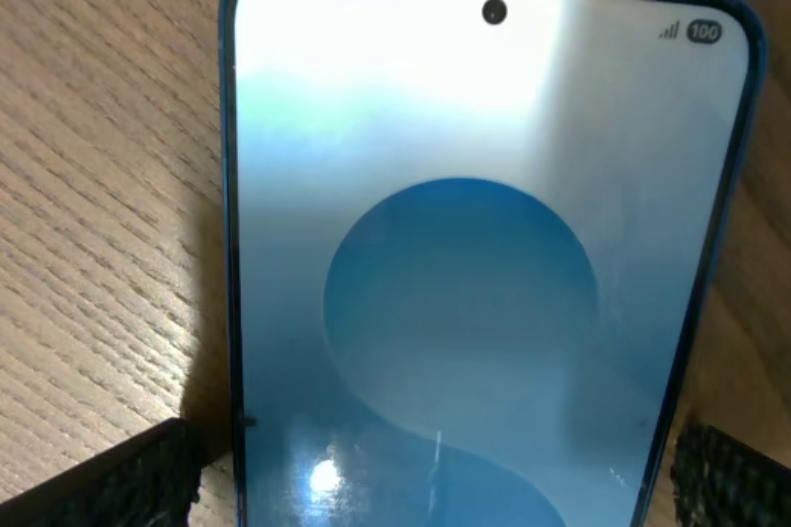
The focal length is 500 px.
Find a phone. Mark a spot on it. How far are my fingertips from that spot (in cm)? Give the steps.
Where the fingertips would meet: at (436, 449), depth ~ 9.5 cm
Phone: at (483, 146), depth ~ 7.8 cm
Forward = object depth - fingertip depth = 7.8 - 9.5 = -1.7 cm
Right of the fingertips ~ 0.8 cm
Down from the fingertips ~ -5.4 cm
Straight-line distance = sqrt(forward**2 + right**2 + down**2) = sqrt((-1.7)**2 + 0.8**2 + (-5.4)**2) = 5.7 cm
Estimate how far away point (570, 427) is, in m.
0.09
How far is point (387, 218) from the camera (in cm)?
8.2
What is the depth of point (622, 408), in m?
0.09
